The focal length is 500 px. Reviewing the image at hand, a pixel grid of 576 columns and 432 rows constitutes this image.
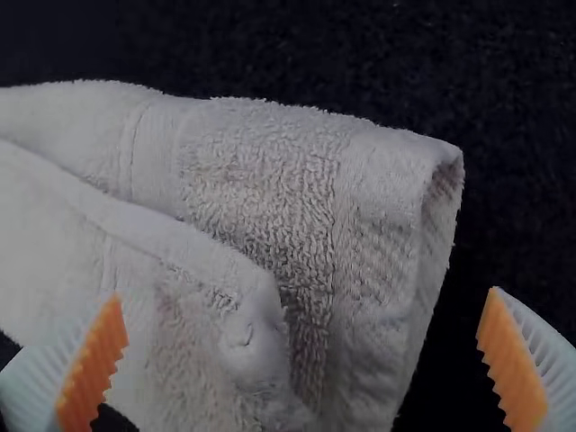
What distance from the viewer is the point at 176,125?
0.13 metres

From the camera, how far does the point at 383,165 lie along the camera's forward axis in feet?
0.33

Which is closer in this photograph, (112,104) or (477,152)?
(477,152)

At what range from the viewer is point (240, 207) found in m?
0.12

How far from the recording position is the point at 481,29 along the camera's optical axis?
4.94 inches

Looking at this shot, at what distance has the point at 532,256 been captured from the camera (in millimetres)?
113

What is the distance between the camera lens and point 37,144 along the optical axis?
0.551 ft

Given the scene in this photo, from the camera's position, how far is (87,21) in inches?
7.57

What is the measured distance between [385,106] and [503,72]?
37 mm

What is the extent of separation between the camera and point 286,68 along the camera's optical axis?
0.483 feet

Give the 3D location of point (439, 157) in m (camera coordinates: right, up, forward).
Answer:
(0.030, 0.014, 0.098)

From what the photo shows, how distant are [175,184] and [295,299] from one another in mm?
44

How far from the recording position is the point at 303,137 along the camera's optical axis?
111 mm

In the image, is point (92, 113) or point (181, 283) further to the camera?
point (92, 113)

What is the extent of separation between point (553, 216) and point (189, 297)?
0.09 meters

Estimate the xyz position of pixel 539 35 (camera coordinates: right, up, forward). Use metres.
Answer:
(0.072, 0.056, 0.119)

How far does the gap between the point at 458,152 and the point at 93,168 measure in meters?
0.11

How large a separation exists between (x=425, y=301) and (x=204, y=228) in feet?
0.18

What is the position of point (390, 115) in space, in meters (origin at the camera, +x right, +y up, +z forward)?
(0.026, 0.030, 0.133)

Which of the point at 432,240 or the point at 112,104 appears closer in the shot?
the point at 432,240

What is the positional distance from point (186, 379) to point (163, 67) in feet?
0.36
